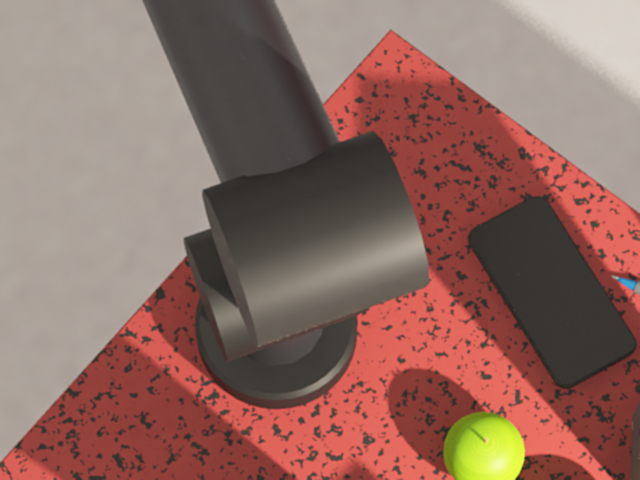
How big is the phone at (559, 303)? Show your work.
Actual size ≈ 15.5 cm
Edge pixels: (503, 212), (601, 371)
Size in the image = √((601 - 503)² + (371 - 212)²) = 187 px
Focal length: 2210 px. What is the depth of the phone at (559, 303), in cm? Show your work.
Depth = focal length × actual size / size in the image = 2210 × 15.5 / 187 = 183.2 cm
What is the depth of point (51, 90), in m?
2.849
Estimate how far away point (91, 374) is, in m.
1.780
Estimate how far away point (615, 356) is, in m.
1.772
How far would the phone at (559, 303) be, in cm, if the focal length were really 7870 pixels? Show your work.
Depth = focal length × actual size / size in the image = 7870 × 15.5 / 187 = 652.3 cm
